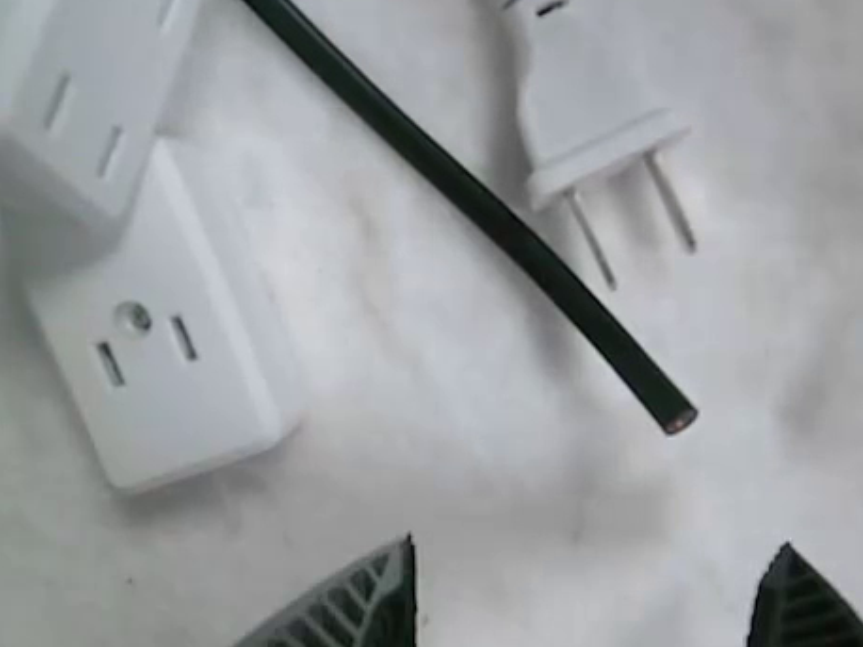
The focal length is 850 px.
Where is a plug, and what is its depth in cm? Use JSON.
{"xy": [590, 121], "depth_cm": 12.2}
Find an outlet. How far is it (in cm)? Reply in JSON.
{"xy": [159, 319], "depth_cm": 12.4}
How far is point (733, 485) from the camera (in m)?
0.138
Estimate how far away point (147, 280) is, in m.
0.122
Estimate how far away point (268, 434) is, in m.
0.129
